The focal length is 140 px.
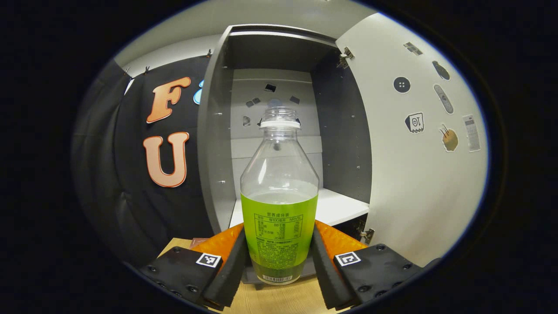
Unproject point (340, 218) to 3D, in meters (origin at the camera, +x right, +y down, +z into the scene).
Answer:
(0.140, 0.150, 0.260)

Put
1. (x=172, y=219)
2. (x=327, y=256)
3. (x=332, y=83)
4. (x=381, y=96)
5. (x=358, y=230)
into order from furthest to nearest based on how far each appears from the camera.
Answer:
(x=172, y=219) → (x=332, y=83) → (x=358, y=230) → (x=381, y=96) → (x=327, y=256)

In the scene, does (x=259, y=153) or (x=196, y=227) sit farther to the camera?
(x=196, y=227)

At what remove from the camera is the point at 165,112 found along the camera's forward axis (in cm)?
55.6

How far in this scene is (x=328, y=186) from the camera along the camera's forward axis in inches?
20.72

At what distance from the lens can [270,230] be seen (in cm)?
8.6

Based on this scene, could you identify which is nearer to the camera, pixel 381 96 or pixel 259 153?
pixel 259 153

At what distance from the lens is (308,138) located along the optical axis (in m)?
0.560

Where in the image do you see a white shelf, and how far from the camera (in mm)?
(335, 206), 336 mm

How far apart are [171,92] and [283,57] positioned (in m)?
0.682

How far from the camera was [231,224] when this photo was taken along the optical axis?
0.888 feet

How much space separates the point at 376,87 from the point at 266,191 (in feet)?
1.143

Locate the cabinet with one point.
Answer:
(213, 144)

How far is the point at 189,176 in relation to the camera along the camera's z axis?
0.595 meters

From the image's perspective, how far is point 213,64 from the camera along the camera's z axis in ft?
0.651

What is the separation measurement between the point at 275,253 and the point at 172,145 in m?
0.738

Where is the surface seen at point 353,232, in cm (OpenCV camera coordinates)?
(24.2, 26.6, 33.5)

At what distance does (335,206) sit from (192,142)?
0.673 meters

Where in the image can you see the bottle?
[279, 205]

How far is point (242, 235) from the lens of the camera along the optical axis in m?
0.106
